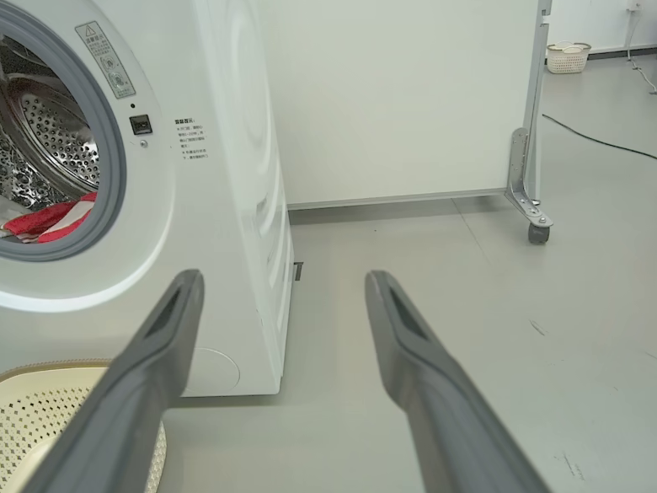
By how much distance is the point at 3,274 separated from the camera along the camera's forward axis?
540 millimetres

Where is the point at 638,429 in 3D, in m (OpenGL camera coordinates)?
(0.434, -0.258, -0.621)

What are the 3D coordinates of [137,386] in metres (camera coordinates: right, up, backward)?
(-0.036, -0.026, -0.073)

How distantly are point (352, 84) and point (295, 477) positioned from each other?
84.2 cm

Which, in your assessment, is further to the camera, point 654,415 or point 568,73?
point 568,73

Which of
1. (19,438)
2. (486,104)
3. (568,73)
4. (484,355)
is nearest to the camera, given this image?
(19,438)

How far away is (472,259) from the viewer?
104.5cm

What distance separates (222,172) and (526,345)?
0.621m

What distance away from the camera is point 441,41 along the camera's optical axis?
982mm

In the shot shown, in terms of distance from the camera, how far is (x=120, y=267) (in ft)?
1.761

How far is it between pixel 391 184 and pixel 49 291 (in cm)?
86.2

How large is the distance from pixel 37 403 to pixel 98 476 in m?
0.704

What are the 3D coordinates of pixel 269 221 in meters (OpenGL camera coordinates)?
(-0.100, 0.044, -0.702)

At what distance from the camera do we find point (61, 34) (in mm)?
403

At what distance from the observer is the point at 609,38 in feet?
9.395

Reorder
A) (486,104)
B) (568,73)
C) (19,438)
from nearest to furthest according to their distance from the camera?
(19,438) → (486,104) → (568,73)

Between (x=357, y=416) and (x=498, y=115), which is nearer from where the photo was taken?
(x=357, y=416)

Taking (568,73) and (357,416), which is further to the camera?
(568,73)

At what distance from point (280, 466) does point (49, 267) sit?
0.437 metres

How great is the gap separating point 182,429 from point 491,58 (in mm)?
998

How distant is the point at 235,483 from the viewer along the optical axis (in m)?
0.556

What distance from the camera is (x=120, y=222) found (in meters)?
0.508

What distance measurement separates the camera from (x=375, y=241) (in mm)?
1150
